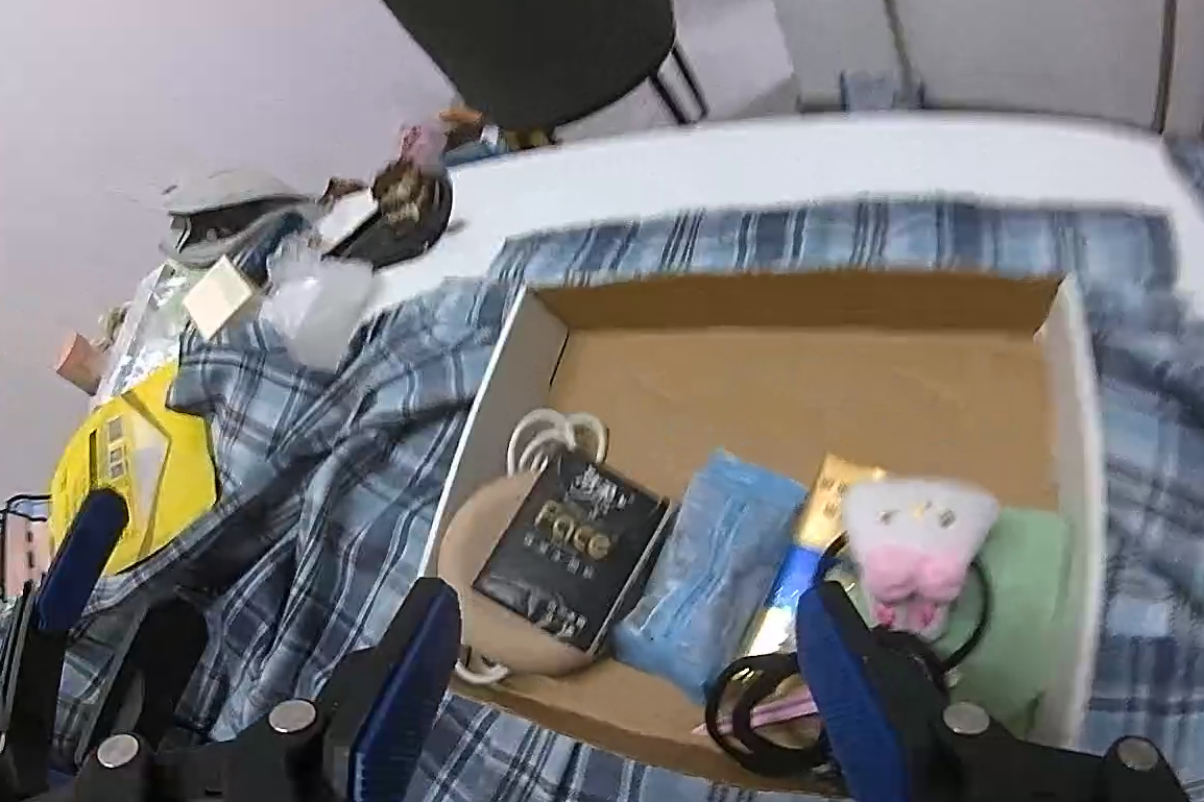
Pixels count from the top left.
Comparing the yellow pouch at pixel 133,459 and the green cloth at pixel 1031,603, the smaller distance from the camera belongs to the green cloth.
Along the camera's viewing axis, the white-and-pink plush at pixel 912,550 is 160 millimetres out.
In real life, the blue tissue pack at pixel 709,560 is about 84 millimetres long.
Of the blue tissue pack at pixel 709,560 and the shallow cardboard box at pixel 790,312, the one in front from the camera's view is the blue tissue pack.
